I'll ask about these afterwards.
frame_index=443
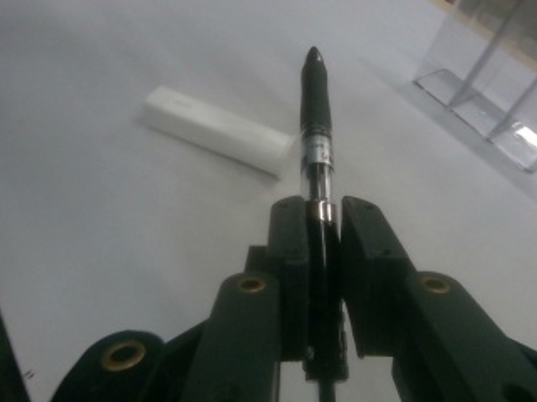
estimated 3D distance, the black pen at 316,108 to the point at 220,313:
3.5 inches
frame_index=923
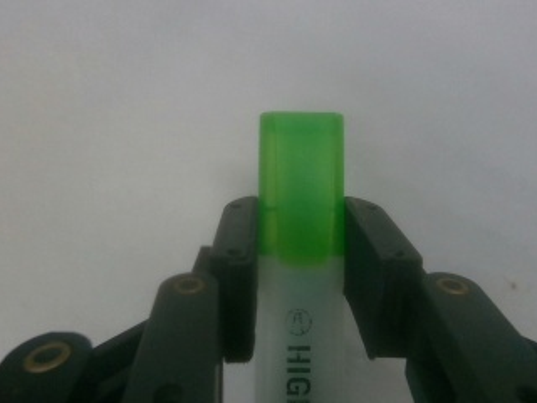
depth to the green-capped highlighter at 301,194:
3.4 inches
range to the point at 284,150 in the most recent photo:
3.4 inches
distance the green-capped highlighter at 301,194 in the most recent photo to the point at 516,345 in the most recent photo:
2.0 inches
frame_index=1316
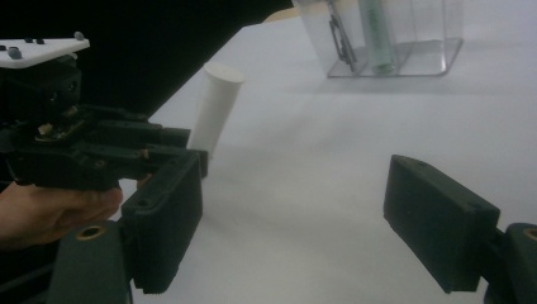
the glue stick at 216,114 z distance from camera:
7.0 inches
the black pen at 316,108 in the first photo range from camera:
5.1 inches
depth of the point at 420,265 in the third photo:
6.1 inches
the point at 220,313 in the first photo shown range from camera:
2.5 inches
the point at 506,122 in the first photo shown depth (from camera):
10.6 inches
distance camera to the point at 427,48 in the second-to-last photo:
5.9 inches
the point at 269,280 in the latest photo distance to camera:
7.5 inches
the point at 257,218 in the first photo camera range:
7.9 inches
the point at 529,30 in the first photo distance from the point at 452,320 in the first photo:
10.4 inches
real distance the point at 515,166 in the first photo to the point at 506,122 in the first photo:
1.4 inches
